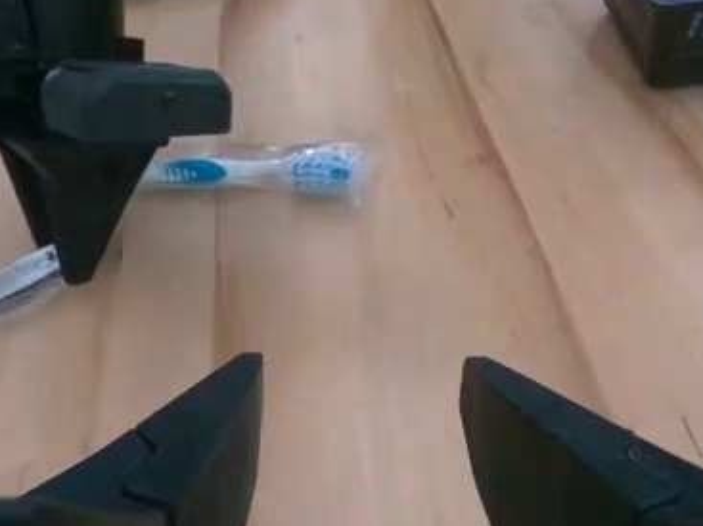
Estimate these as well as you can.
Of pixel (372, 263) and pixel (181, 435), the more remote from the camera is pixel (372, 263).
Of the blue-and-white wrapped toothbrush at (255, 167) and pixel (646, 247), the more remote from the camera is the blue-and-white wrapped toothbrush at (255, 167).
Of pixel (395, 402) and pixel (213, 4), the more remote from the camera is pixel (213, 4).
Of pixel (156, 44) and pixel (677, 14), the more remote from the camera is pixel (156, 44).
Straight-line distance, pixel (213, 4) to the blue-and-white wrapped toothbrush at (255, 167): 20 centimeters.
A string stretched from pixel (395, 402) to pixel (677, 14) would measure 21 centimeters.
